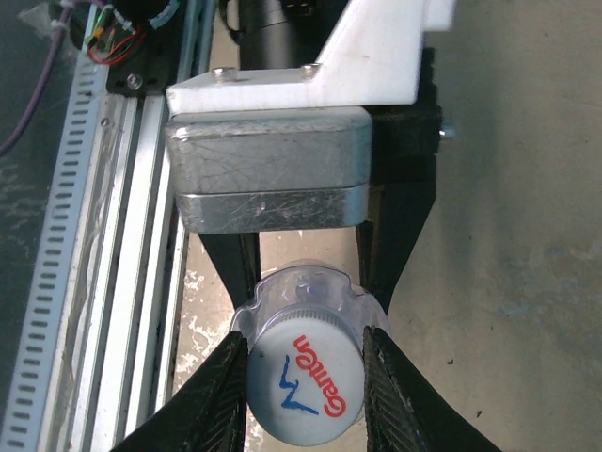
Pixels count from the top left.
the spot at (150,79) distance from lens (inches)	13.9
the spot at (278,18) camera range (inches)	5.5
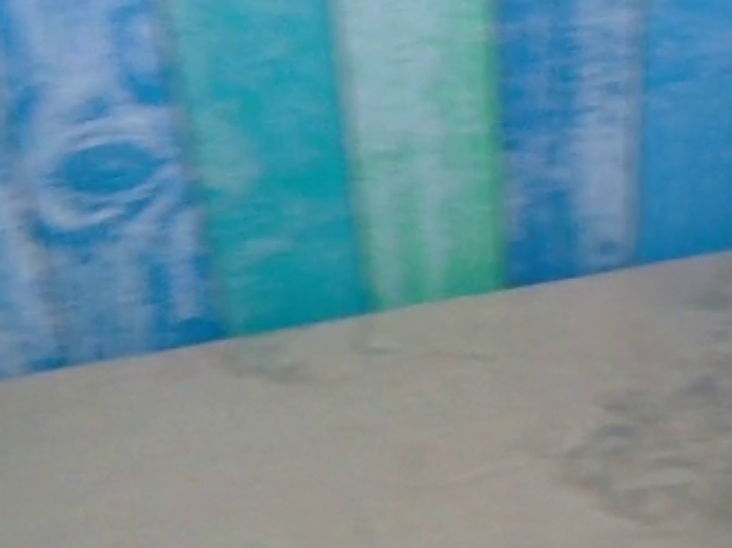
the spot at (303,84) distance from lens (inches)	20.2
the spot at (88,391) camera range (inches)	19.9
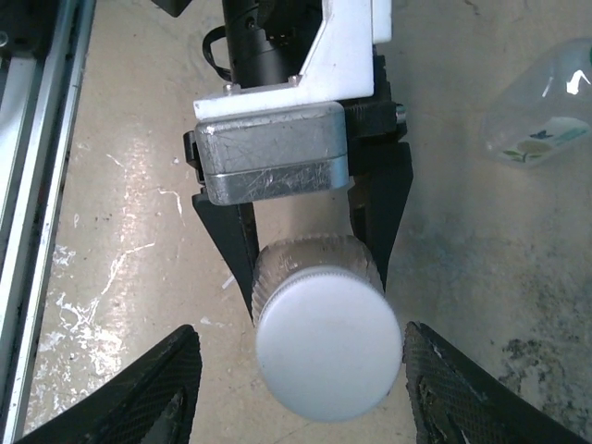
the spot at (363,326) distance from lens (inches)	3.7
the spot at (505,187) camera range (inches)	12.9
